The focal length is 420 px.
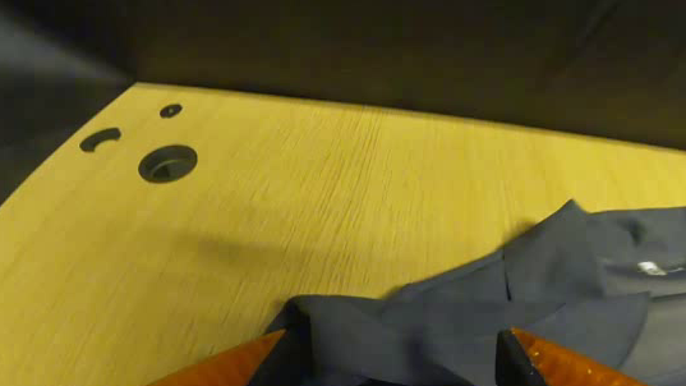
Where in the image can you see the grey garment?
(607, 316)

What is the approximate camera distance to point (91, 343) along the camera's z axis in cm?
20.5

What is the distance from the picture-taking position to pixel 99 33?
1.151 ft

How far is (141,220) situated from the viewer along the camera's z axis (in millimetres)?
285

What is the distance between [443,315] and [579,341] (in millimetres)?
84

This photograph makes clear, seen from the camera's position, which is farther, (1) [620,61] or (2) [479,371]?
(1) [620,61]

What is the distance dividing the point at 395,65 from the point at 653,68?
22.3cm

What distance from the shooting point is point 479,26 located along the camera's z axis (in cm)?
26.6

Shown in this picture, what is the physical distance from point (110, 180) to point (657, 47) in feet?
1.54

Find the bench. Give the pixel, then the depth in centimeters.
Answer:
(300,201), 30.1 centimeters

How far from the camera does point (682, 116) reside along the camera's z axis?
0.933 ft

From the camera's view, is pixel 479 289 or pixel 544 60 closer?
pixel 479 289

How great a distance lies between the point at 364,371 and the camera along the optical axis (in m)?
0.18

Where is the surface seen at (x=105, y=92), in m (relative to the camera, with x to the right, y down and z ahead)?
(-0.290, -0.126, 0.419)

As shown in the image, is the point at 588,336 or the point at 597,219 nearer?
the point at 588,336

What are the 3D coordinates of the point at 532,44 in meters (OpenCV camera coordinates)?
(0.142, -0.129, 0.268)

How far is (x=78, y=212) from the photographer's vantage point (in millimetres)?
288

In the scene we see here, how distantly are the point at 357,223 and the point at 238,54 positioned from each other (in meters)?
0.21

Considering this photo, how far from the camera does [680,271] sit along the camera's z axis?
223 mm
